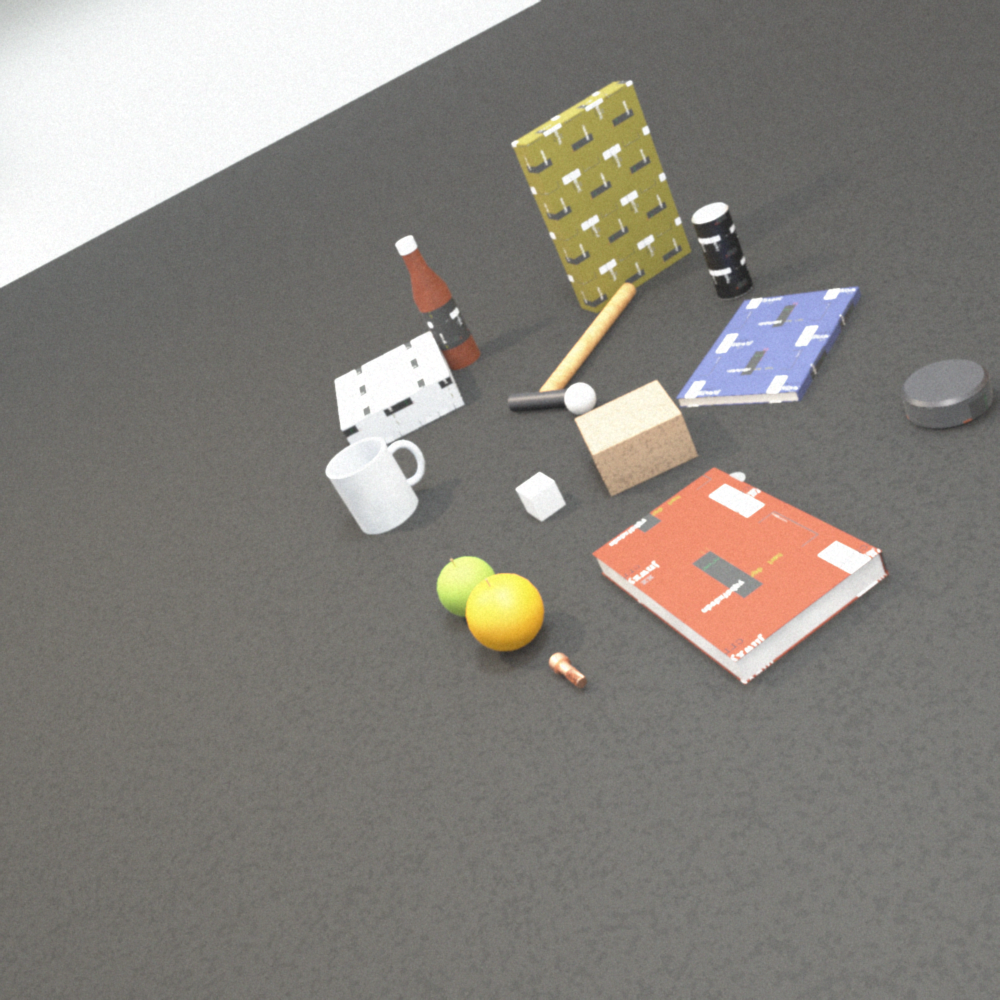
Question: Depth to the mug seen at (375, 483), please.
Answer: 1.31 m

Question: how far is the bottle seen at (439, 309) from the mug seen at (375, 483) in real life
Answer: 0.44 m

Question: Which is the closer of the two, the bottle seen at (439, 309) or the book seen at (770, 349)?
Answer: the book

